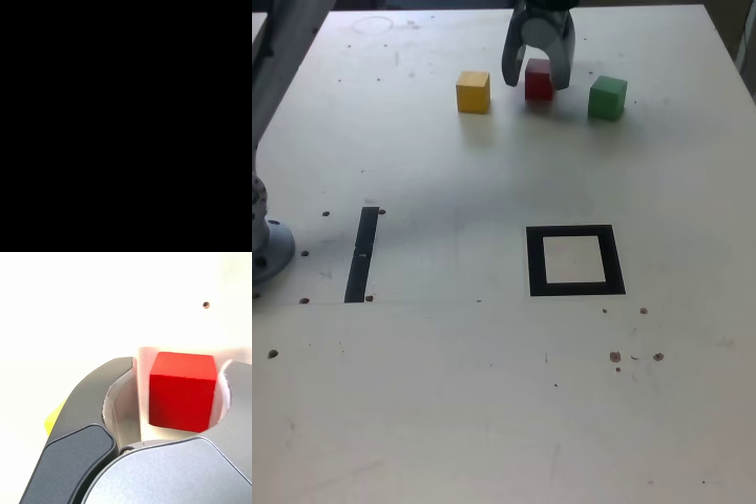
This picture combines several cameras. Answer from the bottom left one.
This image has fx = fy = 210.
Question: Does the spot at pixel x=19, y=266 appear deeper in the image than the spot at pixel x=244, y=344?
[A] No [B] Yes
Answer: [B]

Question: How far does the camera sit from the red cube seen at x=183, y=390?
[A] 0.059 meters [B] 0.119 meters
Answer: [B]

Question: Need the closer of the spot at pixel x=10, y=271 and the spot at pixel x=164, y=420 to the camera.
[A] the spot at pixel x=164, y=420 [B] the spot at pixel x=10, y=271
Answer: [A]

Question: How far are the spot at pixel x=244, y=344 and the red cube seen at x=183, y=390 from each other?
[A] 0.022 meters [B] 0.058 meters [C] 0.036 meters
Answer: [B]

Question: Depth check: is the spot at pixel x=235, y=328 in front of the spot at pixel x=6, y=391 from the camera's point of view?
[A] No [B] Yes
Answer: [B]

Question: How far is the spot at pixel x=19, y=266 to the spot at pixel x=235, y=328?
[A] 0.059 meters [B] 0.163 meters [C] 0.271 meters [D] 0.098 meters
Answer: [B]

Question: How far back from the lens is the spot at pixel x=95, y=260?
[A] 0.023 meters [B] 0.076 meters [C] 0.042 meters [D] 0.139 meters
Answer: [D]

